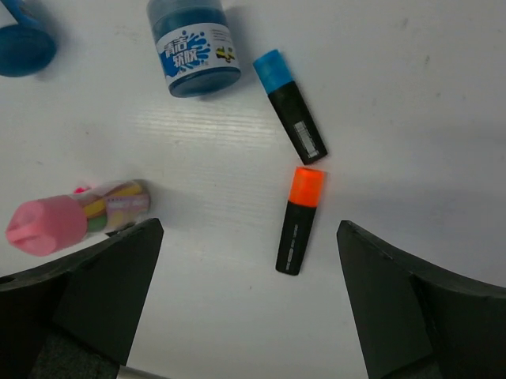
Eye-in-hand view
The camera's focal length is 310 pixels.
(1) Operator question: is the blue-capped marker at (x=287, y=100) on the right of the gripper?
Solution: yes
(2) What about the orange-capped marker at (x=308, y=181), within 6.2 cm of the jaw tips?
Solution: no
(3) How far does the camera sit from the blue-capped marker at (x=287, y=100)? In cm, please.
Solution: roughly 27.2 cm
